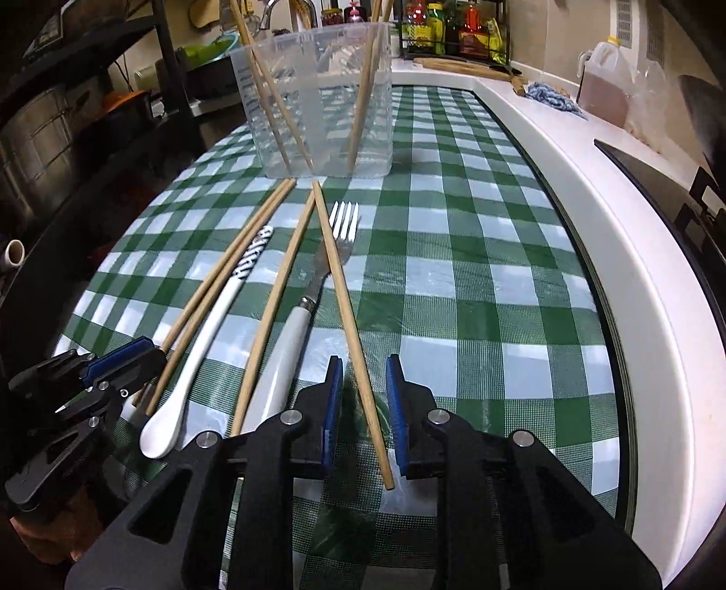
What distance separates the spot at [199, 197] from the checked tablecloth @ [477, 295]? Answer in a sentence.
The spot at [199, 197] and the checked tablecloth @ [477, 295] sit about 306 millimetres from each other.
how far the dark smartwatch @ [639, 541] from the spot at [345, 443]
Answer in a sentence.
I can't tell, because I don't see any dark smartwatch.
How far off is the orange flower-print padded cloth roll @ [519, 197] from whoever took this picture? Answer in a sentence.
I don't see an orange flower-print padded cloth roll.
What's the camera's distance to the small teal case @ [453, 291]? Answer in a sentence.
The camera can't see the small teal case from here.
